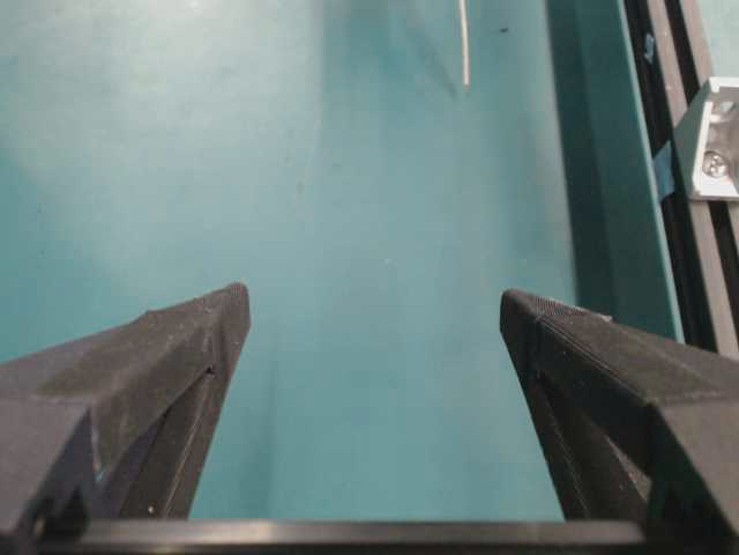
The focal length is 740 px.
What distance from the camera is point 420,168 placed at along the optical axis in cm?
28.3

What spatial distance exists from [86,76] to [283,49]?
8.2 centimetres

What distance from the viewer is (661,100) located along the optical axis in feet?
0.853

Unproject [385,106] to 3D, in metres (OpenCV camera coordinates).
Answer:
(0.011, -0.067, 0.296)

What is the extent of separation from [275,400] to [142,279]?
6.6 centimetres

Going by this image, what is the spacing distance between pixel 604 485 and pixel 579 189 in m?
0.186

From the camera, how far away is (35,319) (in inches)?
9.88

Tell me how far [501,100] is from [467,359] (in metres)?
0.114

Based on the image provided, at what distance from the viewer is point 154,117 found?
0.291 metres

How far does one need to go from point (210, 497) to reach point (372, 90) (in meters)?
0.169

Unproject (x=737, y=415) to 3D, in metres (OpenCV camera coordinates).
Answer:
(0.046, 0.017, 0.089)

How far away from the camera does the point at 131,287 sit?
0.257 meters

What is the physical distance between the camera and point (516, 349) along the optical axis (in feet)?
0.483

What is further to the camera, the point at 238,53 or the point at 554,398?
the point at 238,53

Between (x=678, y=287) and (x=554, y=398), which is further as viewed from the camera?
(x=678, y=287)

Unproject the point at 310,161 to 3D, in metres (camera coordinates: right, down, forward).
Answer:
(-0.018, -0.043, 0.283)

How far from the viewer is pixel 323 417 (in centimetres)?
23.8

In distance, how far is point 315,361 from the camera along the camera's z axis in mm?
247

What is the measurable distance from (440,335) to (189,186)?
0.358ft

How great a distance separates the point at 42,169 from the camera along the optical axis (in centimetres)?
27.9

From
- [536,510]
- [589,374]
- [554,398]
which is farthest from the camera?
[536,510]

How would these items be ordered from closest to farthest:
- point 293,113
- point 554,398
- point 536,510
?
point 554,398 → point 536,510 → point 293,113

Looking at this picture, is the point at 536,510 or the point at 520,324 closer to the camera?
the point at 520,324
